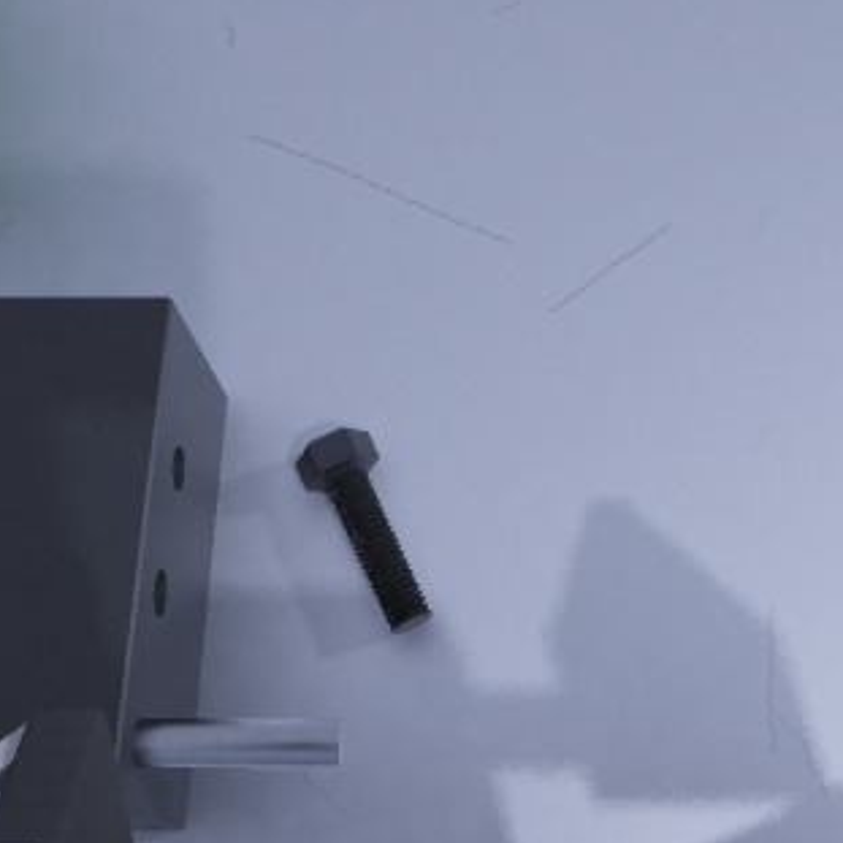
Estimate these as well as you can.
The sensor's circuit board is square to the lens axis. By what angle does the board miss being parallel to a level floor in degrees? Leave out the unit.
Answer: 21
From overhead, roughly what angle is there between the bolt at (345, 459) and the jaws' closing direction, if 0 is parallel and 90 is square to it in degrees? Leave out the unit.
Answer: 65
